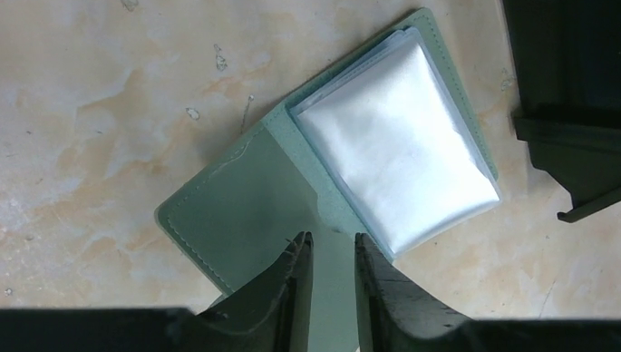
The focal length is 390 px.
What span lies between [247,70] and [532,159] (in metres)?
0.176

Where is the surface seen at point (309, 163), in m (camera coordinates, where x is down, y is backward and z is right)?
(-0.005, -0.177, 0.000)

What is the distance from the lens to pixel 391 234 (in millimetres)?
199

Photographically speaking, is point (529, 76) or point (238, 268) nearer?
point (238, 268)

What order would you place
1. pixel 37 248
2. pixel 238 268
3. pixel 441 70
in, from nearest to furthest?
pixel 238 268
pixel 37 248
pixel 441 70

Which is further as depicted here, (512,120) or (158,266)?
(512,120)

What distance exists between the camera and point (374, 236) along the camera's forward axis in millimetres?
199

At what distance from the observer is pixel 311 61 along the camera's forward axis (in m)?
0.179

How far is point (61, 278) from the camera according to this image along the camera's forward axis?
167 millimetres

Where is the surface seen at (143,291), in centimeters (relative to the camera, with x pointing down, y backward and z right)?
(5.2, -17.8, -7.5)

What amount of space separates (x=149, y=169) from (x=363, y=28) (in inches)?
4.50

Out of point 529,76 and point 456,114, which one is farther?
point 529,76

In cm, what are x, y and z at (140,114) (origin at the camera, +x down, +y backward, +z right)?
(-2.5, -16.3, -6.9)

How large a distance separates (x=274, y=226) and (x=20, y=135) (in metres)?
0.101

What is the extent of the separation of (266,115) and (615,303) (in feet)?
1.036

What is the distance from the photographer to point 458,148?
18.1cm

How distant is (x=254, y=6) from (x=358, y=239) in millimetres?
106

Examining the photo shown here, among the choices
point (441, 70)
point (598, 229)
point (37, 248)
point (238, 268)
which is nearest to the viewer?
point (238, 268)

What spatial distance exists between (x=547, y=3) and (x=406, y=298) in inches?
6.57

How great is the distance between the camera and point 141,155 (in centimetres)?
16.6

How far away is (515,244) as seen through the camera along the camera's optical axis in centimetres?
24.3

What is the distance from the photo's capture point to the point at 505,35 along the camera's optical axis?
0.208 meters

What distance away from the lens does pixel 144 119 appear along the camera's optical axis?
0.538 feet
